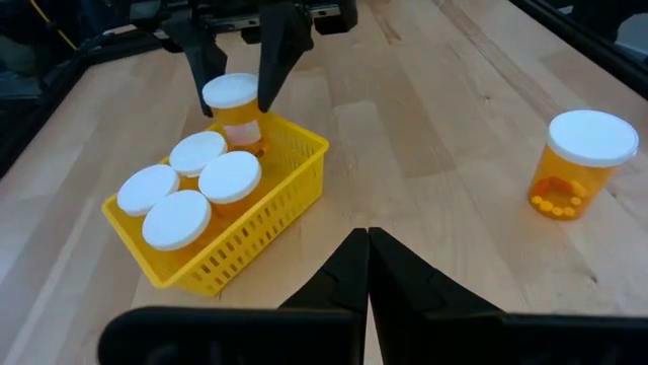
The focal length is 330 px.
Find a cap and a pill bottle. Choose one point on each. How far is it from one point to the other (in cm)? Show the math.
Cap: at (230, 176), depth: about 22.2 cm
Pill bottle: at (592, 140), depth: about 19.0 cm
Difference across the image: about 22.2 cm
Depth difference = 22.2 - 19.0 = 3.2 cm
Straight-line distance = sqrt(difference across the image^2 + depth difference^2) = sqrt(22.2^2 + 3.2^2) = 22.4 cm
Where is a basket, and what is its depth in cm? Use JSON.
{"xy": [196, 268], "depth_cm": 19.9}
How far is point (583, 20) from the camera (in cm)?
38.7
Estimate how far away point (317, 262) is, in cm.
24.6
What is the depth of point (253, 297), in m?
0.236
